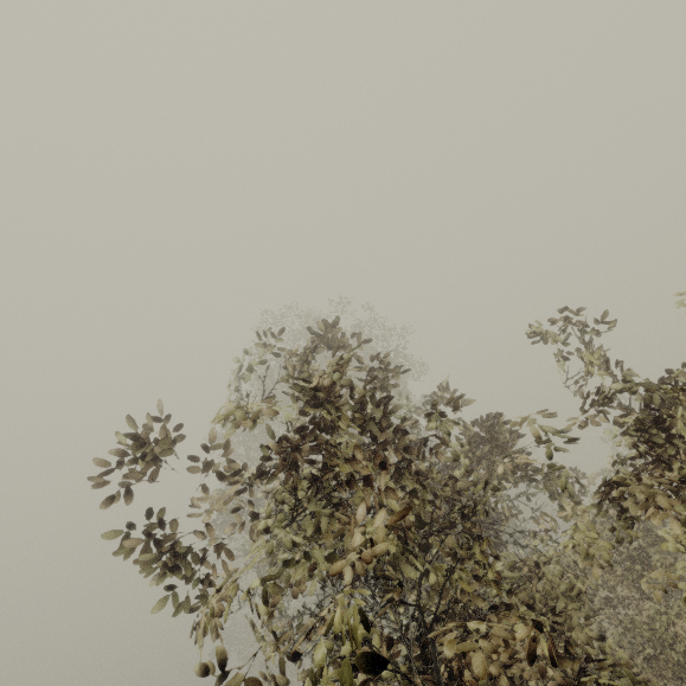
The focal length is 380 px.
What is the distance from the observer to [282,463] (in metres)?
3.26

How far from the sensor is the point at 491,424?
5.81 metres

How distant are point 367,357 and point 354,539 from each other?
56.0ft

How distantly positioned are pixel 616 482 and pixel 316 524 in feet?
8.42

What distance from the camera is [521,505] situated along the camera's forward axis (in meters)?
30.1

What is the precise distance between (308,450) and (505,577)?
4339mm

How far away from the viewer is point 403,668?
3.20 m

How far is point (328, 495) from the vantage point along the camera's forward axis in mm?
3245

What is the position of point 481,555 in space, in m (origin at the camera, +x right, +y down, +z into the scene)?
(1.34, 2.09, 3.58)

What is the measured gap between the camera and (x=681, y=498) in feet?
10.2

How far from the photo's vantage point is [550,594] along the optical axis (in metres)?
5.10

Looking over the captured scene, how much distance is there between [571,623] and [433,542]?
2483mm

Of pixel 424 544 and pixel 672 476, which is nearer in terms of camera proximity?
pixel 672 476

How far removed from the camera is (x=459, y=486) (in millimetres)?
4570

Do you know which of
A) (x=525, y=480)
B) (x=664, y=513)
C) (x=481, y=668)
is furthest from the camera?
(x=525, y=480)

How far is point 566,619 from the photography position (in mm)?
4809

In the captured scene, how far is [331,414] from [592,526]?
10.1 feet

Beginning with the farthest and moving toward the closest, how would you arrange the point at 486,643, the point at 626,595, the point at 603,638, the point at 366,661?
the point at 626,595, the point at 603,638, the point at 486,643, the point at 366,661

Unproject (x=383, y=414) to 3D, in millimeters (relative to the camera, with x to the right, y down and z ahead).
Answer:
(394, 738, 3715)

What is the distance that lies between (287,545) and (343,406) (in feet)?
3.81

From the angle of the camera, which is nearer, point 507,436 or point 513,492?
point 507,436

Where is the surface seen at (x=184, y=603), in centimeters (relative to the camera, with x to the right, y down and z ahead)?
(-143, 237, 332)
